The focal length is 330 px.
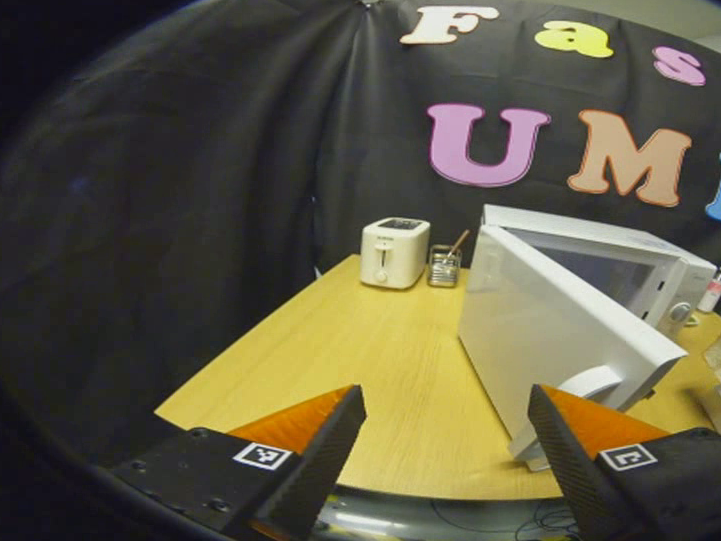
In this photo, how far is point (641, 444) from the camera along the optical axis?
1.97 inches

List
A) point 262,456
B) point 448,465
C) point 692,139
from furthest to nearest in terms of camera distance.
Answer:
point 692,139 > point 448,465 > point 262,456

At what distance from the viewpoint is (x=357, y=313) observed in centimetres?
62.9

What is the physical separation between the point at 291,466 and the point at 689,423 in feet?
1.840

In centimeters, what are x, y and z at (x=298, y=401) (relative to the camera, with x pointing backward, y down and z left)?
(-38.8, 19.2, 9.2)

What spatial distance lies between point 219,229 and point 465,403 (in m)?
0.620

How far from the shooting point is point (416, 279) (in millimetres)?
749

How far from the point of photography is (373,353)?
0.496 meters

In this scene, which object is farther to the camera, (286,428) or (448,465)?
(448,465)

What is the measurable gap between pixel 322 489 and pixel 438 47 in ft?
3.229

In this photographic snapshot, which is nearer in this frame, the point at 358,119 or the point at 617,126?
the point at 617,126

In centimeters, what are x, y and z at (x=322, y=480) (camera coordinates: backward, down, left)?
(-8.2, 7.5, 1.8)

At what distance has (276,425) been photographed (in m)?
0.101

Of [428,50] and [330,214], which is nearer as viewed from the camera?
[428,50]

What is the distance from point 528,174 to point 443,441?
2.453 feet

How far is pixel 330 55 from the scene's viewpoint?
28.95 inches

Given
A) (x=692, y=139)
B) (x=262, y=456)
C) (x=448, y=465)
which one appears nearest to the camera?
(x=262, y=456)

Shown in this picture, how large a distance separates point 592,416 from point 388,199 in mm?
857

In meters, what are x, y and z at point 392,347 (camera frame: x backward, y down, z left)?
(-0.511, 0.144, -0.049)

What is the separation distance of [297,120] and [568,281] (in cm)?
78.8

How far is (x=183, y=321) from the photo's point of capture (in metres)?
0.620

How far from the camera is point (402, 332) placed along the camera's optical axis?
557 mm

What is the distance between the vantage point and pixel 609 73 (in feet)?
1.636
